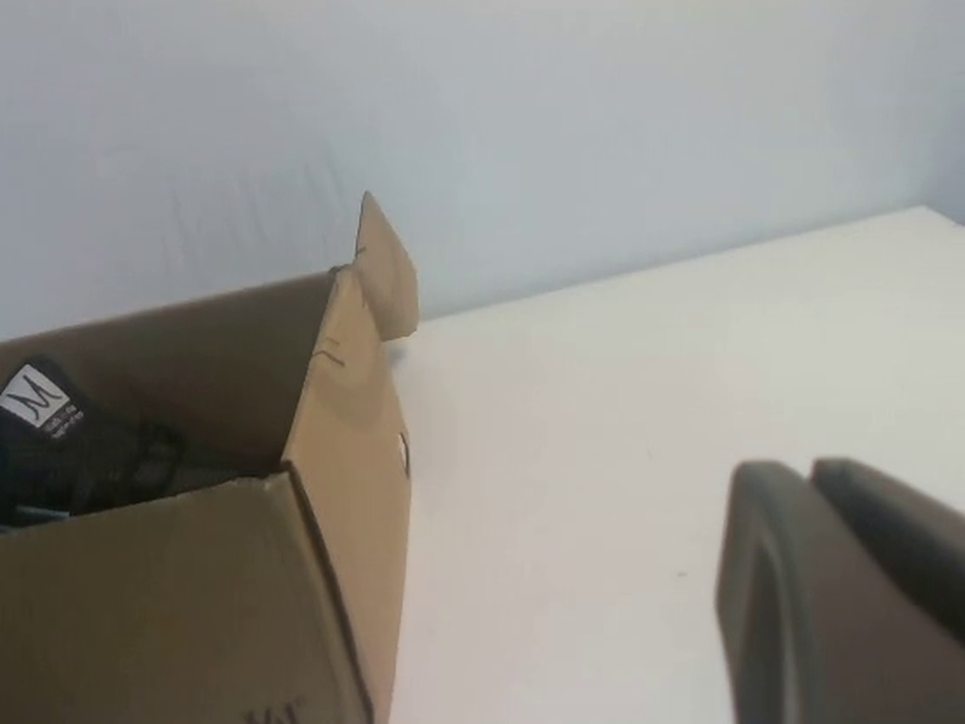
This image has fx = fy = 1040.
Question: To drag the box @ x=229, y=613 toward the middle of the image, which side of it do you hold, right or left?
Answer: right

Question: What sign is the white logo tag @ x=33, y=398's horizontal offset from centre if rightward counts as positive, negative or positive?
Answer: negative

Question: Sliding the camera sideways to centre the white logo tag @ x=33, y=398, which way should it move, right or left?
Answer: left

